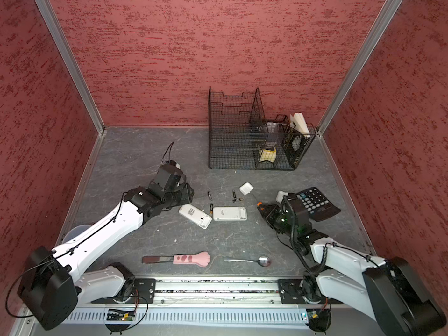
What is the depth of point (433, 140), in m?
0.67
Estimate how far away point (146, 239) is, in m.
0.86
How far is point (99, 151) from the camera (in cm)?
115.2
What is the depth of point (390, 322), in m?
0.43
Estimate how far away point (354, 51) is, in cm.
95.1
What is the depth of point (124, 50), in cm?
94.5
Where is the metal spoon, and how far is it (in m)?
(264, 261), 0.794 m
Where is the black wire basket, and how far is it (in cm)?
(240, 137), 120.5 cm
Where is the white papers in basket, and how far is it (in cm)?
(297, 121), 99.8 cm
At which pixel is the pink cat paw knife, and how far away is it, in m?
(202, 259), 0.796 m
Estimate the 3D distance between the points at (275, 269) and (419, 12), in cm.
95.1
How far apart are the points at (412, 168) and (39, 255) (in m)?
1.02
